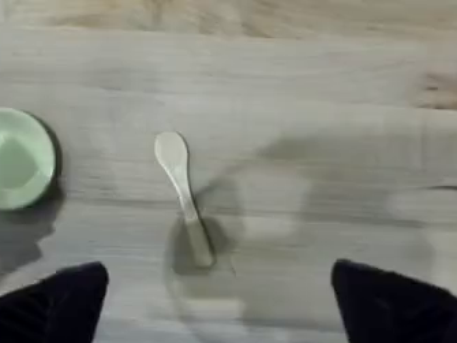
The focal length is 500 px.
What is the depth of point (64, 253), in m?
0.408
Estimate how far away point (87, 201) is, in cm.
40.2
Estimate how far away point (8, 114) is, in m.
0.388
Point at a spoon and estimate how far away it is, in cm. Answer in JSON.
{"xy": [171, 148], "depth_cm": 39.1}
